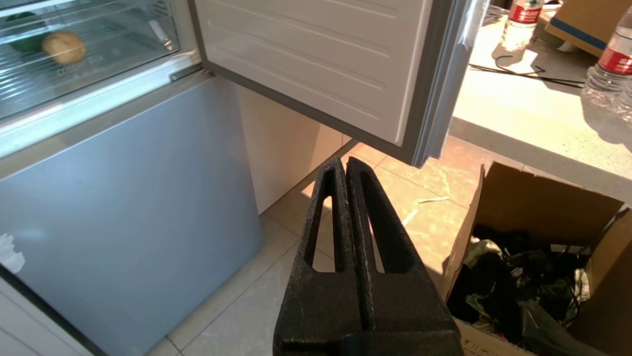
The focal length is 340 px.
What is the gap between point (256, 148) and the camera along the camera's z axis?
1.194 m

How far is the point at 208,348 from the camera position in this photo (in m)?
1.135

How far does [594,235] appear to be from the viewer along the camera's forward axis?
1.171 metres

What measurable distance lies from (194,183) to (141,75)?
0.305 meters

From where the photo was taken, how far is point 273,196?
1424mm

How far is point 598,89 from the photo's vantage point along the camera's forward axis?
617 mm

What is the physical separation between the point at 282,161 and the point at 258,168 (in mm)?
135

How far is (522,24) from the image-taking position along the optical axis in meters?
0.755

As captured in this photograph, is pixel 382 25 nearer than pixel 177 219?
Yes

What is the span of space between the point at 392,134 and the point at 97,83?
2.035 ft

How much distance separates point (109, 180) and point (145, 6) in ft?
1.255

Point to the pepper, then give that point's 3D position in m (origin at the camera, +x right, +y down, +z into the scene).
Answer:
(22, 43), at (-0.517, -0.236, 0.592)

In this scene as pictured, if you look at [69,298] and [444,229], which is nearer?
[69,298]

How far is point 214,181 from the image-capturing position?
999 millimetres

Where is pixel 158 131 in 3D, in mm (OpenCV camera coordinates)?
(-362, -107, 781)

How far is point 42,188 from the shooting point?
635 mm

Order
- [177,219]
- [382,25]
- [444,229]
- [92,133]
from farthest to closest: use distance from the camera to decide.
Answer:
[444,229]
[177,219]
[92,133]
[382,25]

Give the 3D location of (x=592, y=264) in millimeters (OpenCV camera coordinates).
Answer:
(991, 310, 1200)
